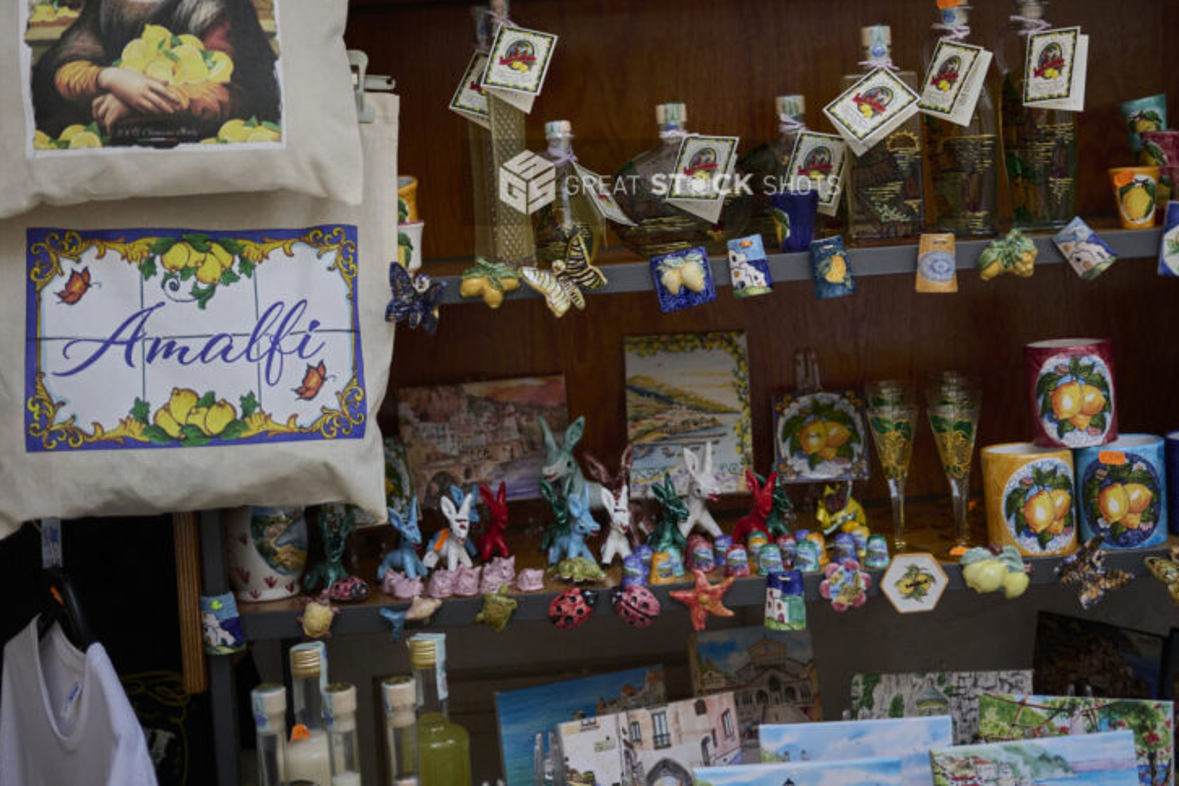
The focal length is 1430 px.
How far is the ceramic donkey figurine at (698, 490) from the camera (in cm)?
192.3
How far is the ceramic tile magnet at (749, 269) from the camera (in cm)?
175.7
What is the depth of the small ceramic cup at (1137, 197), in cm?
183.6
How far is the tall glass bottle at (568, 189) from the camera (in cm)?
187.7
